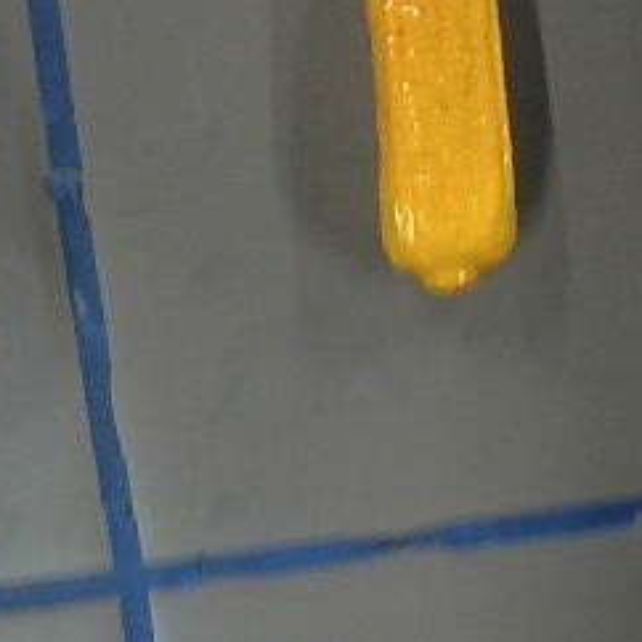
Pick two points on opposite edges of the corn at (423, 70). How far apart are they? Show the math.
Actual size ≈ 3.7 cm
Endpoints: (376, 74), (503, 66)
Size in pixels = √((503 - 376)² + (74 - 66)²) = 127 px
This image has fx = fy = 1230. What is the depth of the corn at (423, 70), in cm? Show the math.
Depth = focal length · actual size / size in pixels = 1230 · 3.7 / 127 = 35.8 cm
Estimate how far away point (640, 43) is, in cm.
39.7
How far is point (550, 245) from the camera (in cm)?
40.4
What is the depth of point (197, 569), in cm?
41.3
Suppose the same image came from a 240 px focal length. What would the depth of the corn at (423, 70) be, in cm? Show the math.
Depth = focal length · actual size / size in pixels = 240 · 3.7 / 127 = 7.0 cm
